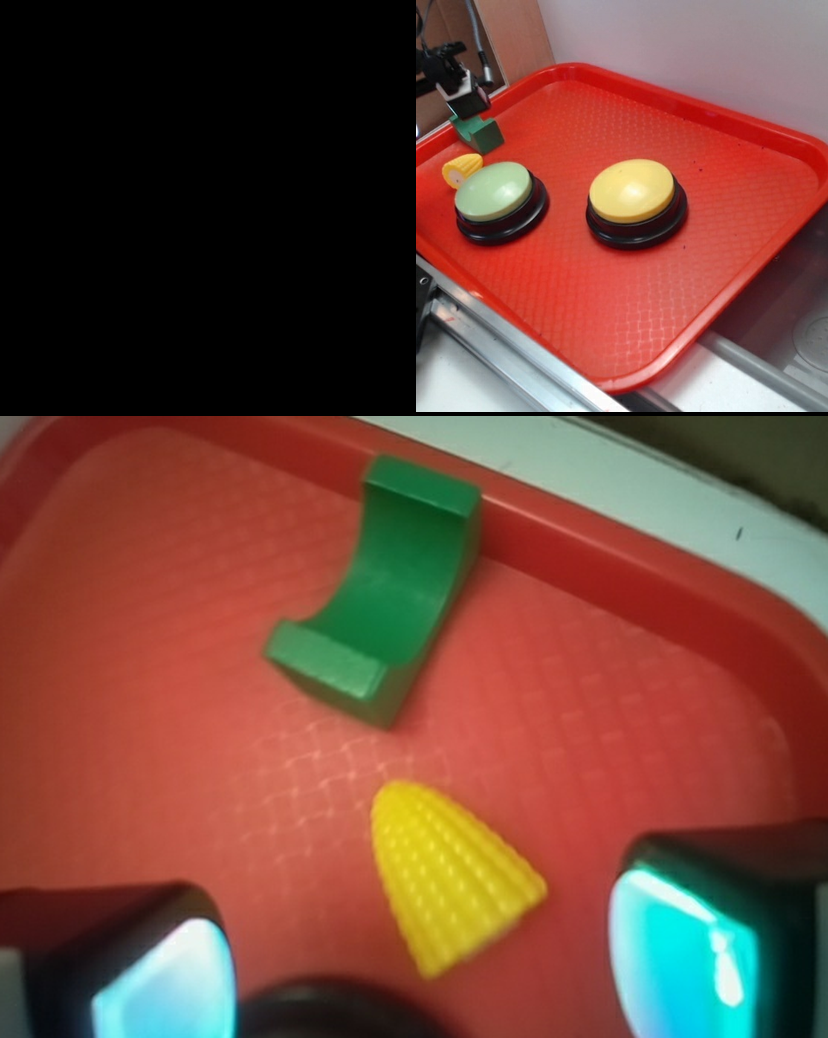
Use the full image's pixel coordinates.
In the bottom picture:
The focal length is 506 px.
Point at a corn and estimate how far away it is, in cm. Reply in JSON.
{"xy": [448, 874], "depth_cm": 10.5}
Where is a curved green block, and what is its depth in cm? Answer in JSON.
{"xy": [384, 587], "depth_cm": 13.7}
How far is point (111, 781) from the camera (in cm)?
14.8
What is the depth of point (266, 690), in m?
0.148
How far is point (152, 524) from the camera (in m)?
0.167
